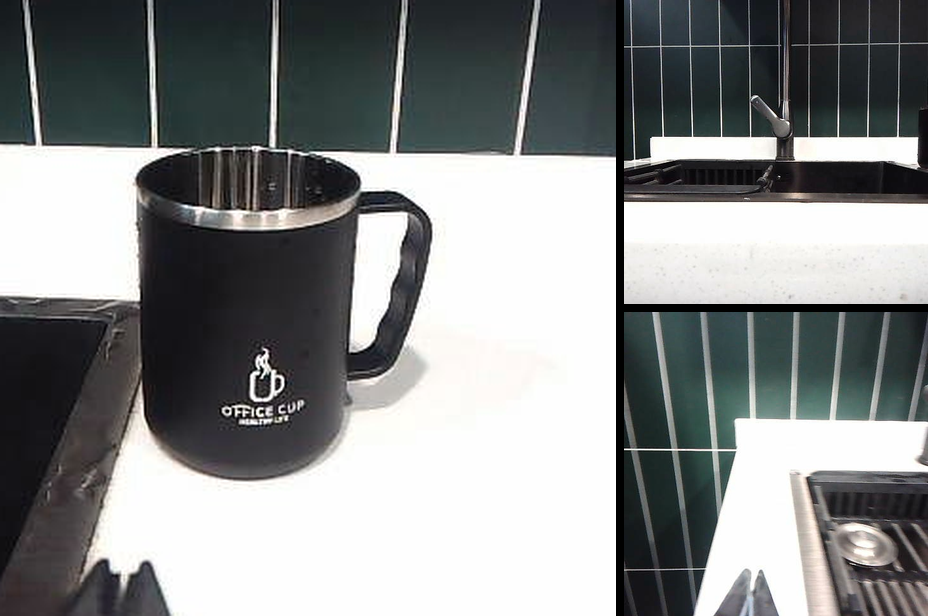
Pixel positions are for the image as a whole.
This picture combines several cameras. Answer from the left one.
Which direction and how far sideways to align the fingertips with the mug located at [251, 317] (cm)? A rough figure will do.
Around 2 cm right.
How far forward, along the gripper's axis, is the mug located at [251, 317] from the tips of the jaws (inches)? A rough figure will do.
Estimated 7 in.
